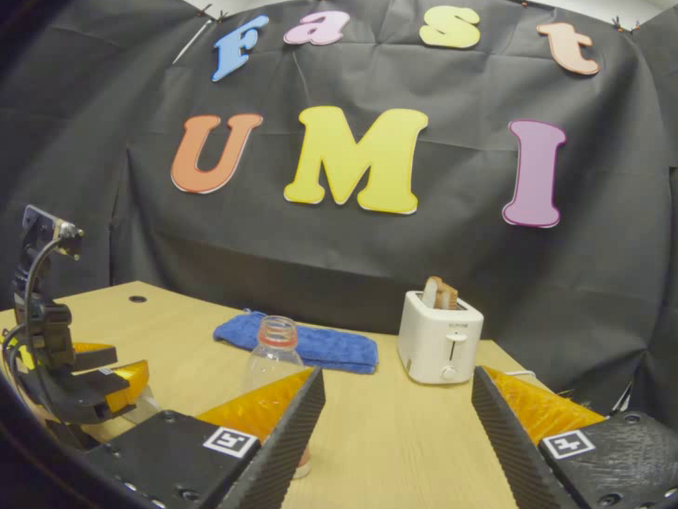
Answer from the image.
1. Looking at this photo, what's the depth of the point at (299, 281) in millimetres? Reply in plain English.
Maybe 786mm.
2. Looking at this photo, what's the depth of the point at (586, 198) in millimetres? Reply in plain English.
Maybe 532mm.
3. Looking at this photo, what's the depth of the point at (342, 134) in millimetres? Reply in plain English.
Maybe 751mm.
4. Looking at this photo, what's the depth of the point at (259, 51) in millimetres? Reply in plain English.
Maybe 884mm.
5. Looking at this photo, what's the depth of the point at (253, 109) in millimetres? Reply in plain English.
Maybe 860mm.
6. Looking at this photo, what's the depth of the point at (525, 144) in millimetres? Reply in plain English.
Maybe 571mm.
